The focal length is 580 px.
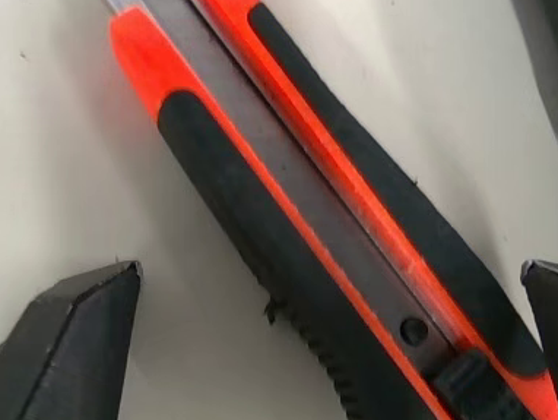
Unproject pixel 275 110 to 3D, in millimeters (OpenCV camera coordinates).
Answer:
(-1, -18, 109)

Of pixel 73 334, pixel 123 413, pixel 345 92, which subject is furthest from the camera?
pixel 345 92

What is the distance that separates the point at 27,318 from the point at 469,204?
0.089m

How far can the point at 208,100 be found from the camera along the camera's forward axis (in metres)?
0.103

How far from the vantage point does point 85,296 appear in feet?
0.257

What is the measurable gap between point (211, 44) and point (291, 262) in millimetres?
45

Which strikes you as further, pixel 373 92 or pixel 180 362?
pixel 373 92

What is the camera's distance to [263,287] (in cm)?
10.8

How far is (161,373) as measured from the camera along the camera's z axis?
0.097m

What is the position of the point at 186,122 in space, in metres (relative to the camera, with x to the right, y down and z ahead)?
(-0.016, -0.015, 0.101)

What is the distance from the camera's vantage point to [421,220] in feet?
0.343

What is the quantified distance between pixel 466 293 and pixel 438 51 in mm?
57

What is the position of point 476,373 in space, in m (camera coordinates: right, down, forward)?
(0.034, 0.028, 0.097)

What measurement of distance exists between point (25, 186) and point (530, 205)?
0.102 m

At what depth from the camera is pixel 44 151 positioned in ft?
0.343

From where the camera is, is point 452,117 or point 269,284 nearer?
point 269,284

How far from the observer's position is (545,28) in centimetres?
13.9

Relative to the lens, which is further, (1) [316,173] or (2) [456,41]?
(2) [456,41]

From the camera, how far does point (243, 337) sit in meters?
0.103

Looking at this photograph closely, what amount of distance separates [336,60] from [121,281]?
6.6 cm

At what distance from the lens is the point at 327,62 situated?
12.3cm

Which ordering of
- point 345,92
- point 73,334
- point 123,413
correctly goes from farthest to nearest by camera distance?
1. point 345,92
2. point 123,413
3. point 73,334
